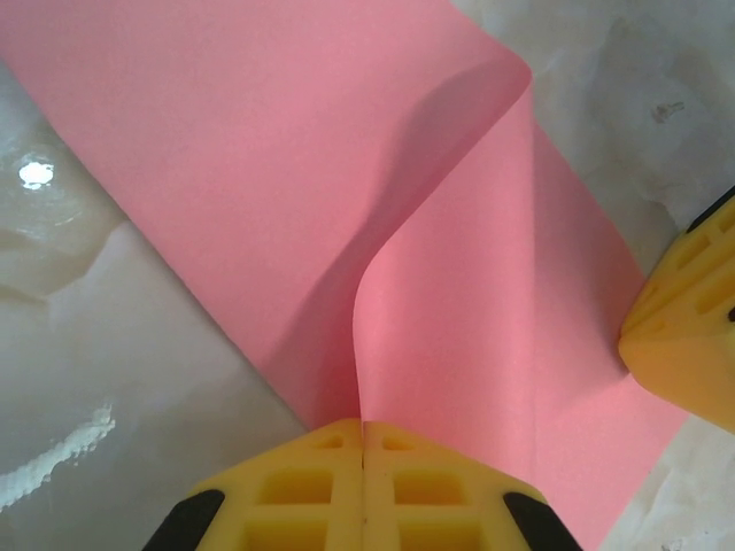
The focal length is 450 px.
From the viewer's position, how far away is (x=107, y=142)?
0.285 ft

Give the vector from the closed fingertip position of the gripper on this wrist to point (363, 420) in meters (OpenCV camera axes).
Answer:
(0.000, -0.004, 0.003)

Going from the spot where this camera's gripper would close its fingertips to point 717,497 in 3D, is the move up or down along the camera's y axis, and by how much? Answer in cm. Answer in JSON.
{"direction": "down", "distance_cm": 2.8}

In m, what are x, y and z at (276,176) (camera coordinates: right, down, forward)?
(-0.018, -0.022, 0.097)

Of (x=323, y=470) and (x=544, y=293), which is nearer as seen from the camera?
(x=323, y=470)

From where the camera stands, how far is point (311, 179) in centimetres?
9.9

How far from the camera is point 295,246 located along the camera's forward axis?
3.79 inches

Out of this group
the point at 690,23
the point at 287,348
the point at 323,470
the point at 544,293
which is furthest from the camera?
the point at 690,23

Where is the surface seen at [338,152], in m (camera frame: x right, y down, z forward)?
(-0.005, -0.029, 0.102)

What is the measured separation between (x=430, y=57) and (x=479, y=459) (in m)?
0.097

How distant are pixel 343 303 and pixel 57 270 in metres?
0.055

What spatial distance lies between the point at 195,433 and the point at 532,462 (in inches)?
3.03

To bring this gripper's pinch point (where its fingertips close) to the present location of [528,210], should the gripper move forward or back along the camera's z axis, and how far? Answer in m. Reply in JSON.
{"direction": "forward", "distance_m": 0.021}

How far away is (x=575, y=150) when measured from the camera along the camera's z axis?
0.408 feet

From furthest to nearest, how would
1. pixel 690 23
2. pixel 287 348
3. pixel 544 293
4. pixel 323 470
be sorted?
pixel 690 23, pixel 544 293, pixel 287 348, pixel 323 470

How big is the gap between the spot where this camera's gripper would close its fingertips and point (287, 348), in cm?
2.5

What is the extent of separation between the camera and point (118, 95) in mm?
88

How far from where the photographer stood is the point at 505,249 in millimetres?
109

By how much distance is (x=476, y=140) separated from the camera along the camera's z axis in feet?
0.370

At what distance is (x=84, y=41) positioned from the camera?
87 millimetres

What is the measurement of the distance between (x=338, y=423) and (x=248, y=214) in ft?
0.151

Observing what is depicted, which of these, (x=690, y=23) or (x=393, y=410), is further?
(x=690, y=23)

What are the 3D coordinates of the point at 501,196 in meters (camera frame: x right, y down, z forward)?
(0.035, -0.021, 0.112)

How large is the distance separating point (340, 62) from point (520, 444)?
99mm

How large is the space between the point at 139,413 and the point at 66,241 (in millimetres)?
35

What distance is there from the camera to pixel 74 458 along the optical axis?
8.1 cm
